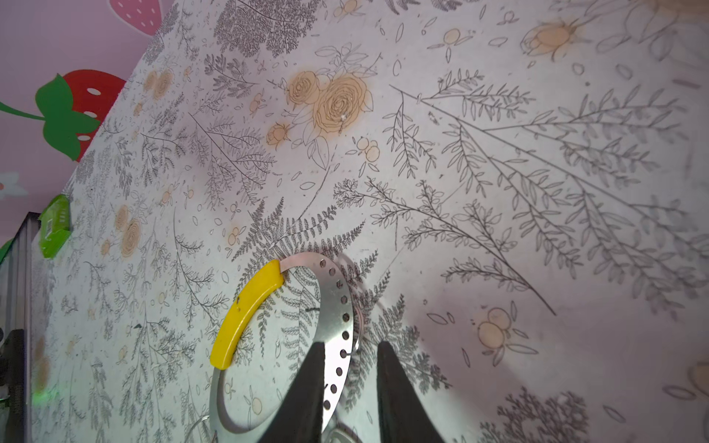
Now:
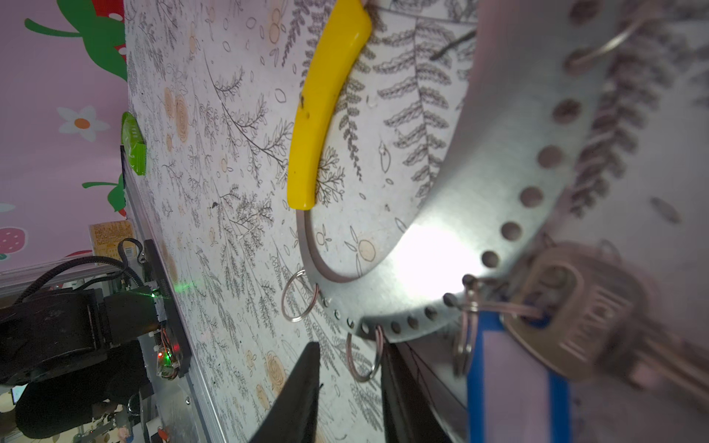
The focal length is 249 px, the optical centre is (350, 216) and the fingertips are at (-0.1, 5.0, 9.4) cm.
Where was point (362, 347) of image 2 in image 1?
out of view
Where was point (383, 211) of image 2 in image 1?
[271, 382]
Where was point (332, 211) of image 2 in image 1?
[240, 370]
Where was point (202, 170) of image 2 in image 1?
[136, 291]
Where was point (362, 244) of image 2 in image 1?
[254, 401]
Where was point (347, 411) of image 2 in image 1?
out of view
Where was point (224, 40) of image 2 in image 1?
[195, 215]
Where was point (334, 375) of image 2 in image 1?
out of view
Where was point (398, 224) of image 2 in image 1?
[277, 393]
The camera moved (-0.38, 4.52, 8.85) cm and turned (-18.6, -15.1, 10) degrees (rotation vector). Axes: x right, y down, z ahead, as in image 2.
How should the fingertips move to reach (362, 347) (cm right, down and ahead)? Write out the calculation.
Same point in image 1: out of view, so can't triangulate
Estimated depth ≈ 10.7 cm
Right of the camera ≈ 0.5 cm
Down from the camera ≈ 5.3 cm
Offset = (right, down, depth) − fingertips = (0.5, 5.3, 10.7) − (-0.1, 5.0, 9.4) = (0.6, 0.3, 1.3) cm
Would the fingertips close on that exact spot? maybe
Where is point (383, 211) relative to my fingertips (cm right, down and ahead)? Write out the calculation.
Same point in image 1: (271, 382)
Lens distortion: small, but non-square pixels can throw off triangulation
Estimated depth ≈ 9.0 cm
Right of the camera = (x − centre x) × depth ÷ focal length = (383 − 350) × 9.0 ÷ 249 = 1.2 cm
Down from the camera = (y − centre y) × depth ÷ focal length = (211 − 216) × 9.0 ÷ 249 = -0.2 cm
Offset = (right, down, depth) − fingertips = (1.2, -0.2, 9.0) − (-0.1, 5.0, 9.4) = (1.3, -5.2, -0.4) cm
Would the fingertips close on that exact spot? no
